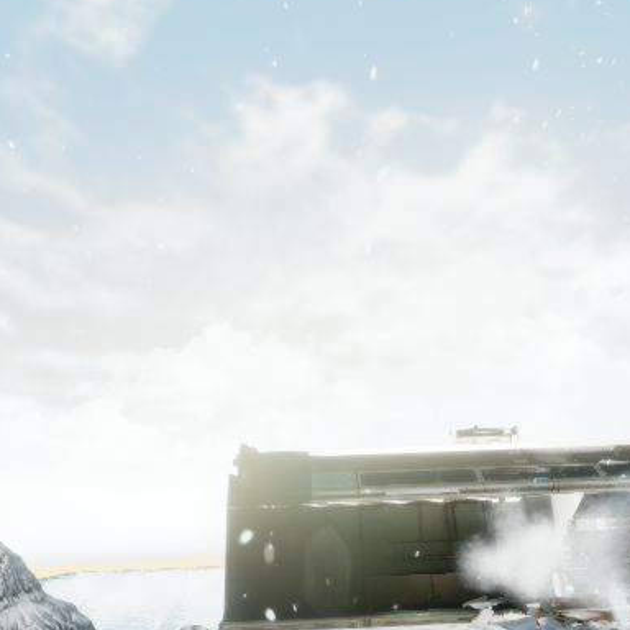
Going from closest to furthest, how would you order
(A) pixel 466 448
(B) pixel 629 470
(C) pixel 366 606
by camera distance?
1. (C) pixel 366 606
2. (A) pixel 466 448
3. (B) pixel 629 470

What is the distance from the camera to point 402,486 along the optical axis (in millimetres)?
14686

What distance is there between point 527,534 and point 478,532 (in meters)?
1.40

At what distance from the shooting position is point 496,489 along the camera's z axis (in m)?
14.4

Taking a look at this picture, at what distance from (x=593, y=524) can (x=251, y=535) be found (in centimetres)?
1570

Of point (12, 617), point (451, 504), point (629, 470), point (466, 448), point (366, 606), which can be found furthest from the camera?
point (629, 470)

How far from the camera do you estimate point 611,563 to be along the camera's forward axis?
20560mm

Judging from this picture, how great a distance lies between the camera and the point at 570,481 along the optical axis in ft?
47.7

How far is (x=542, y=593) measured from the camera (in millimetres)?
12619

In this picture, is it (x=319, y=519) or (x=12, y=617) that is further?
(x=319, y=519)

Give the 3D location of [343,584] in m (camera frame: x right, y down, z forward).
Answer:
(0.79, 7.15, 13.19)

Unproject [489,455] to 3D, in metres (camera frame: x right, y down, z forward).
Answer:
(5.83, 4.82, 16.84)

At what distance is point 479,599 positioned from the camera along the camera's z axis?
12743 millimetres

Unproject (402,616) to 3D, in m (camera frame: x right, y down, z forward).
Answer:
(2.19, 7.51, 12.33)

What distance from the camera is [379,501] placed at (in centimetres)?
1413

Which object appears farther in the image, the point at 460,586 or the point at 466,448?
the point at 466,448

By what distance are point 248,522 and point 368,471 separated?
12.5 ft

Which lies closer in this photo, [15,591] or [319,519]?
[15,591]

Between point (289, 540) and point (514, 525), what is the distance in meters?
6.13

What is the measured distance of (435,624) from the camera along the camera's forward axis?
1209 cm

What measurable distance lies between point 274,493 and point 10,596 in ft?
22.9

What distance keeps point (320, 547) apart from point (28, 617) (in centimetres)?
690

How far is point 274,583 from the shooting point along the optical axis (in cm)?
1326
